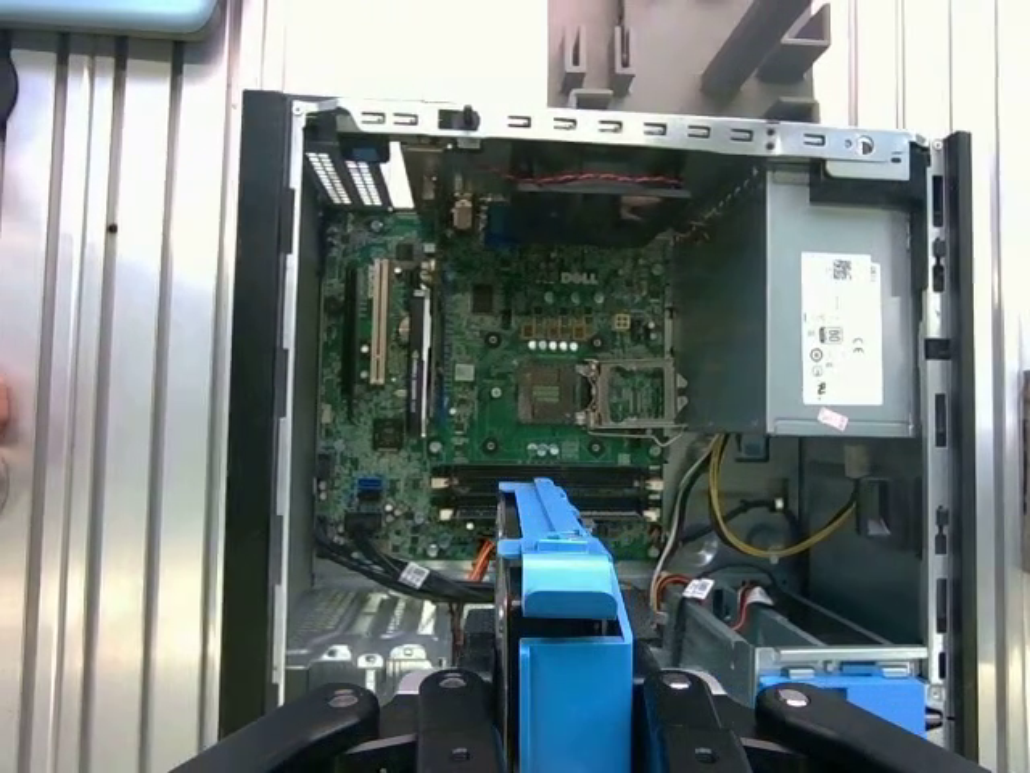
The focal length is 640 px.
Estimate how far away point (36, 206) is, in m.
0.45
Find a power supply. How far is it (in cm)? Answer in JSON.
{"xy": [819, 321], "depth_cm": 32.5}
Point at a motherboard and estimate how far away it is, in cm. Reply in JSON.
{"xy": [517, 371], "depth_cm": 45.4}
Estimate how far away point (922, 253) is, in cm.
32.1
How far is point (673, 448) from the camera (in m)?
0.47
